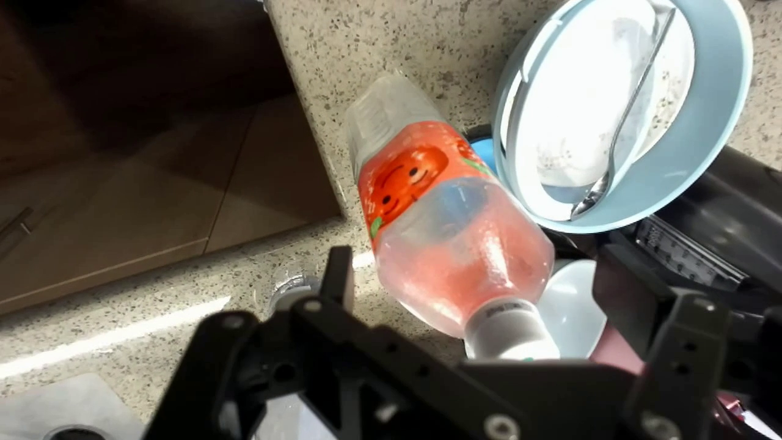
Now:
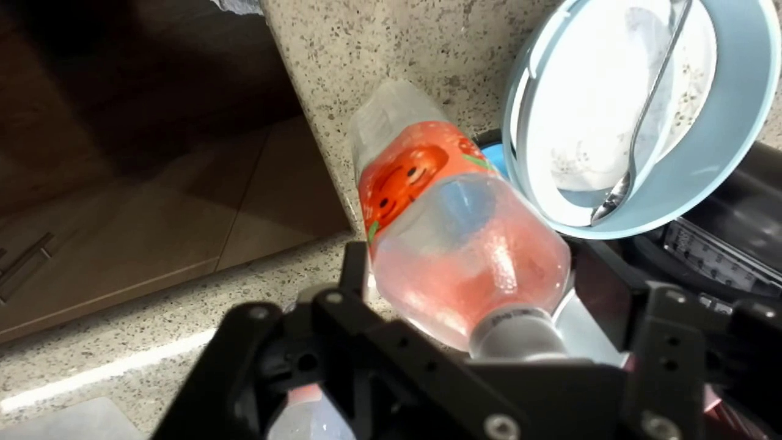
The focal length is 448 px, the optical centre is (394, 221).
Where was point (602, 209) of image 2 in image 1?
[582, 205]
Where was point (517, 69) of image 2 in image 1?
[510, 70]
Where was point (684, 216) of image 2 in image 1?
[656, 214]
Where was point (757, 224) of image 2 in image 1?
[721, 223]
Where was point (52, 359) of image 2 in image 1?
[41, 335]
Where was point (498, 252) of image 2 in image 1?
[493, 250]
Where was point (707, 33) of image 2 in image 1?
[686, 43]
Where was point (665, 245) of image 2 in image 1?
[636, 240]
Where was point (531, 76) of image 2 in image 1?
[524, 79]
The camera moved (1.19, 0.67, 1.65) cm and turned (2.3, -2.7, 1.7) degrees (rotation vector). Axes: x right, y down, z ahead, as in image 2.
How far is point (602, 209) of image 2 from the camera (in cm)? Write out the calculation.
In image 1: (582, 205)
Lens distortion: small
With the camera's turn undone = (582, 205) rotated by (-2.3, 2.7, -1.7) degrees = (607, 217)
Parallax in y = 217 − 209 = 8 px, too small to triangulate
Estimated depth ≈ 37.7 cm
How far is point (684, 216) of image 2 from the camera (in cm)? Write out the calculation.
In image 1: (656, 214)
Lens distortion: small
With the camera's turn undone = (656, 214) rotated by (-2.3, 2.7, -1.7) degrees = (685, 224)
Parallax in y = 224 − 216 = 8 px, too small to triangulate
Estimated depth ≈ 41.3 cm
